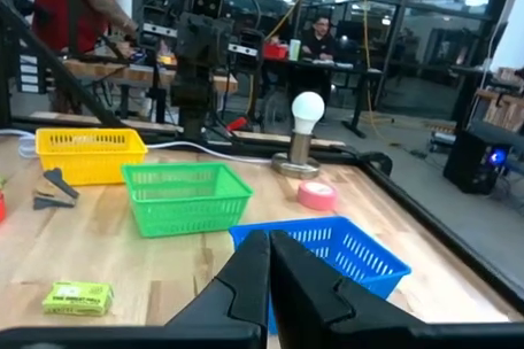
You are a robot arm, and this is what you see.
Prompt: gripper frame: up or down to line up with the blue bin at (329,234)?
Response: Down

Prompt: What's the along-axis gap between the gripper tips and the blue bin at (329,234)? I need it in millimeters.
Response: 303 millimeters

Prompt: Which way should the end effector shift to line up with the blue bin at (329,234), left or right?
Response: Right

